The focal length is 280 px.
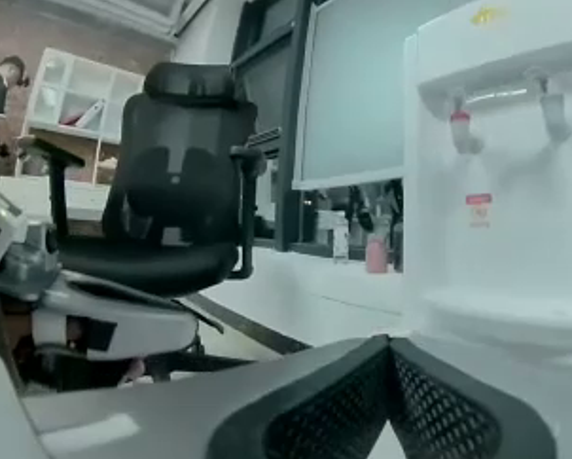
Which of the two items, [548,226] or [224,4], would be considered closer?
[548,226]

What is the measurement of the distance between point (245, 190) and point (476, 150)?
0.624 metres

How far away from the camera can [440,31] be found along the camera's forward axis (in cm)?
29.3

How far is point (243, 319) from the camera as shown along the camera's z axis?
1.433m

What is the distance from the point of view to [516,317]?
20.9cm

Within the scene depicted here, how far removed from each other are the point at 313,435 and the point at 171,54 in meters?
3.945

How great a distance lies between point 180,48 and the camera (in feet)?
9.725

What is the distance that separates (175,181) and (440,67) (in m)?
0.949

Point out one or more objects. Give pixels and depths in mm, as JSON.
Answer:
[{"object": "dispenser", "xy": [535, 181], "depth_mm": 228}]

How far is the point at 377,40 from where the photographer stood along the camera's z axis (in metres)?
1.221

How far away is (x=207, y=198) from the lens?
103.2 centimetres

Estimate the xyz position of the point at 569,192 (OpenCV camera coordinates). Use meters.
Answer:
(0.283, -0.033, 0.196)

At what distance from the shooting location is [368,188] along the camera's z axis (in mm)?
1332

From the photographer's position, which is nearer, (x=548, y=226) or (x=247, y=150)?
(x=548, y=226)

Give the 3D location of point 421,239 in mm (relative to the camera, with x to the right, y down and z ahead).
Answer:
(170, 16, 338)

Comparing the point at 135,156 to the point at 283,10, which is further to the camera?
the point at 283,10

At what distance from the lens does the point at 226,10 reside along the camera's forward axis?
7.587ft

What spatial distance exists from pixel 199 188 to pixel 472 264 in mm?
927
